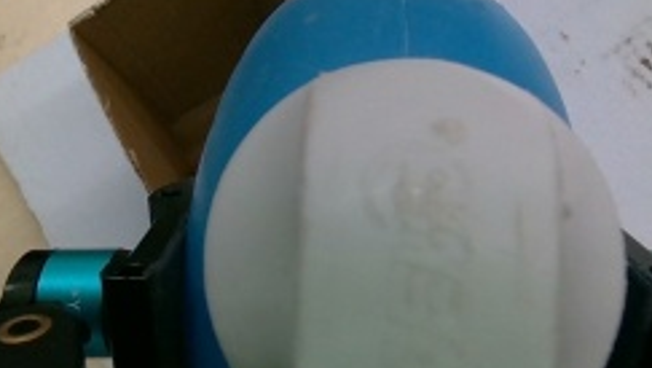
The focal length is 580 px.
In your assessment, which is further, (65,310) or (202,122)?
(202,122)

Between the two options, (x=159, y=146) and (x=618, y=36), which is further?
(x=618, y=36)

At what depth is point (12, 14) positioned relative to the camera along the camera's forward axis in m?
0.48

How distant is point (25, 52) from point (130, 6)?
24.1 cm

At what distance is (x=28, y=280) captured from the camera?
0.264 feet

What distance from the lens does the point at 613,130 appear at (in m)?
0.41

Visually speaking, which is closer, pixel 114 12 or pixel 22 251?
pixel 114 12

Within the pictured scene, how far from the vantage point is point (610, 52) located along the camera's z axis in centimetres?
42.6

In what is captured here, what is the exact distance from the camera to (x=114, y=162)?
1.458 ft

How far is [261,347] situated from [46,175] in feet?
1.43

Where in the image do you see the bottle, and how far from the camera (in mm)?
[393, 288], 55 mm

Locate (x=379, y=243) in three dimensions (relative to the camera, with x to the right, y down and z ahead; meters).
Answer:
(0.005, 0.006, 0.055)

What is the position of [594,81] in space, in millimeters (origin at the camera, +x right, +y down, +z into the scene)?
(193, -73, 423)

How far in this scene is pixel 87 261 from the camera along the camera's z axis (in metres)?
0.08

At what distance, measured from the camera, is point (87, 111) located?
452 mm

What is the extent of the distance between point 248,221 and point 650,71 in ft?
1.44

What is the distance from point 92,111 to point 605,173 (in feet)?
1.25

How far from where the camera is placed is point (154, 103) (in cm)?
38.9
